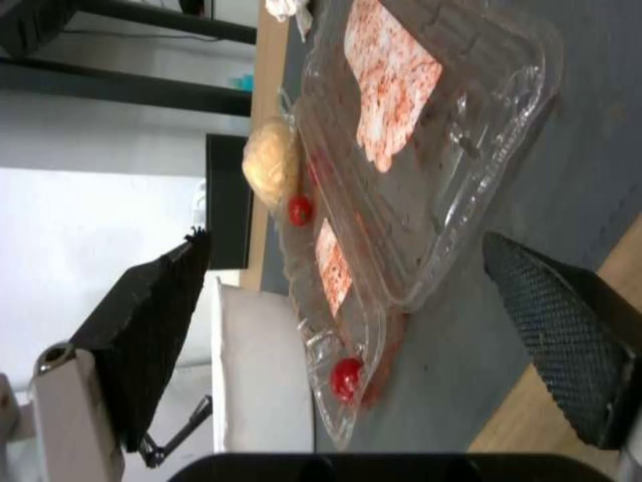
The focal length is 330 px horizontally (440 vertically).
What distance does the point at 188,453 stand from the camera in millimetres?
1038

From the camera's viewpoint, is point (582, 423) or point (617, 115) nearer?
point (582, 423)

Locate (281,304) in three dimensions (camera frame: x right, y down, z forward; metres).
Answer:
(-0.047, 0.059, 0.384)

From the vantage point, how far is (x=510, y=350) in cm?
14.3

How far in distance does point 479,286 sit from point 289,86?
0.325 meters

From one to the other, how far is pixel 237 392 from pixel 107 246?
669 millimetres

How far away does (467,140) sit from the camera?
0.502 ft

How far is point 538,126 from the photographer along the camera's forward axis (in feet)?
0.413

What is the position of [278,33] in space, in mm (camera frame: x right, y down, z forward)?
(-64, -228, 493)

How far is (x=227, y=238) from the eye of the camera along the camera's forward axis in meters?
0.721

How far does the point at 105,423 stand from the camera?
70mm

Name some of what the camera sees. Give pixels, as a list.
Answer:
- box (401, 167)

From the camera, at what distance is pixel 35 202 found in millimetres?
692

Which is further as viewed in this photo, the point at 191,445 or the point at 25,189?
the point at 191,445

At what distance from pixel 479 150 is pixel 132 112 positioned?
0.957 metres

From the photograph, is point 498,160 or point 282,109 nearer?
point 498,160

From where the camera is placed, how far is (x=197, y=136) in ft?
2.962

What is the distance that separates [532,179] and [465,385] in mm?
85
